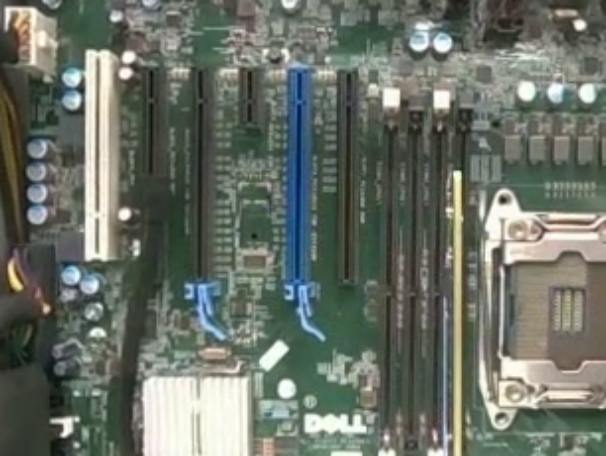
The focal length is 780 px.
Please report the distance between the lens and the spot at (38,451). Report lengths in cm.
Along the camera's viewing axis, the spot at (38,451) is 31.7 cm out.
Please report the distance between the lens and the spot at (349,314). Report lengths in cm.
Along the camera's viewing axis, the spot at (349,314) is 33.7 cm out.
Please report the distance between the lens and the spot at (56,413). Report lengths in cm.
Along the camera's viewing axis, the spot at (56,413) is 35.0 cm out.
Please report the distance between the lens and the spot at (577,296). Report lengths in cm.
Along the camera's viewing axis, the spot at (577,296) is 32.3 cm out.
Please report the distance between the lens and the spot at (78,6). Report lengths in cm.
Along the camera's viewing axis, the spot at (78,6) is 35.1 cm out.
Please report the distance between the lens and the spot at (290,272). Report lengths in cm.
Along the camera's viewing axis, the spot at (290,272) is 33.1 cm out.
